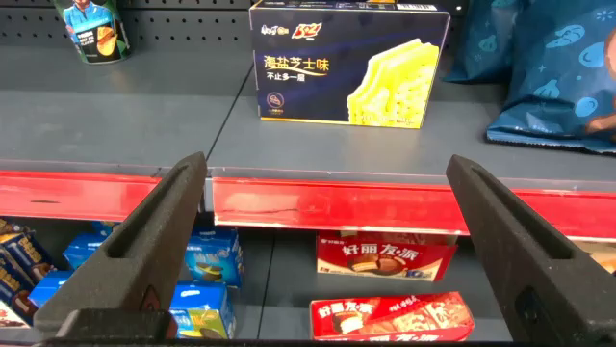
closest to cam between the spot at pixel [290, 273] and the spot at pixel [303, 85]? The spot at pixel [303, 85]
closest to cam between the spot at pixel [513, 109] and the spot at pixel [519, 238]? The spot at pixel [519, 238]
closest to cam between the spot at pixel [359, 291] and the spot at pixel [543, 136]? The spot at pixel [543, 136]
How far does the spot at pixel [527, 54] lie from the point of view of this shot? 11.5 inches
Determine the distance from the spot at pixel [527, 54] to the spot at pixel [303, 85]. 8.4 inches
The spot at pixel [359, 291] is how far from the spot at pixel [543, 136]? 17.6 inches
